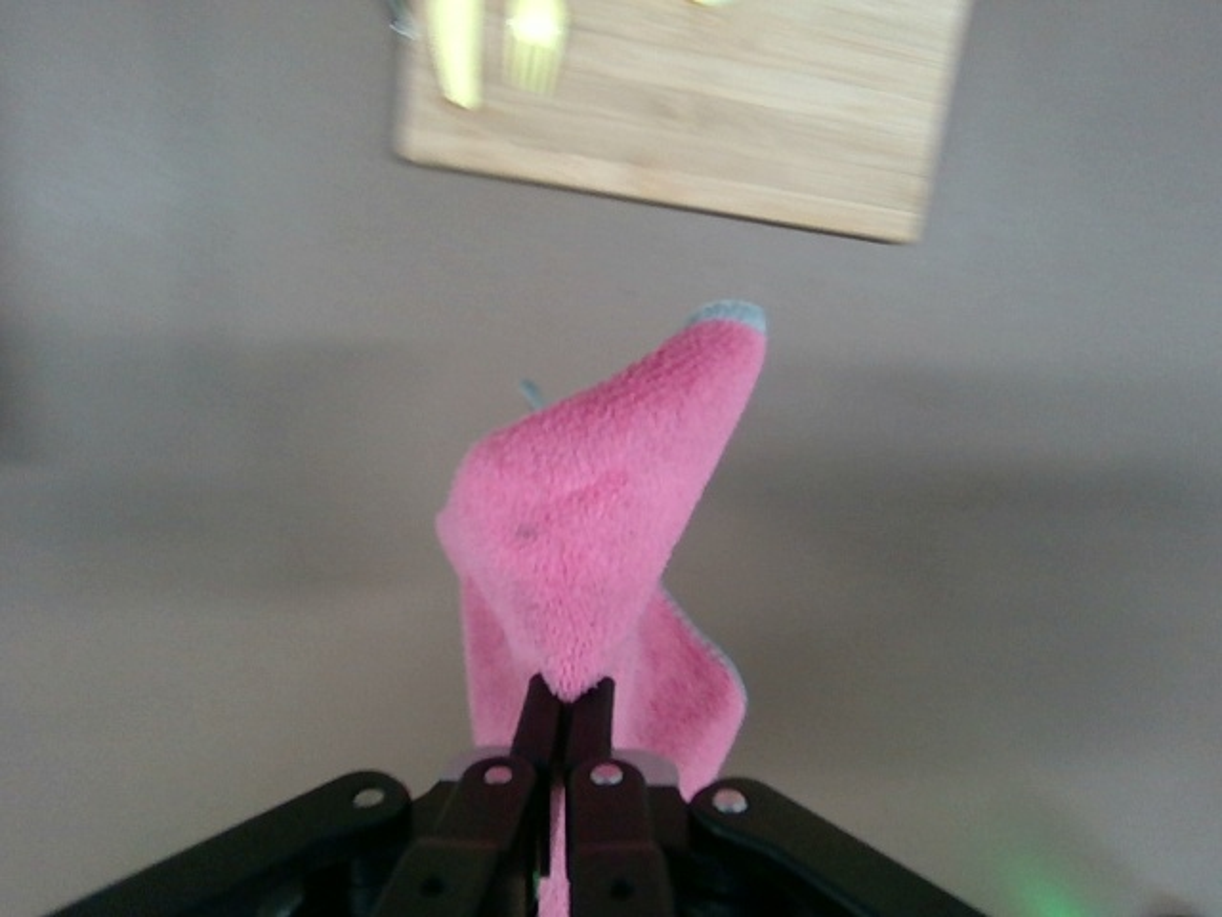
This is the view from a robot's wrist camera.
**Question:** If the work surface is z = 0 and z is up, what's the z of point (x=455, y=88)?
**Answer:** 0.7 inches.

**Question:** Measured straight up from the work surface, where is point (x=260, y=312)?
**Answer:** 0.0 inches.

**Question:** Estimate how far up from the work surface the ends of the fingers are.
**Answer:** 13.3 inches.

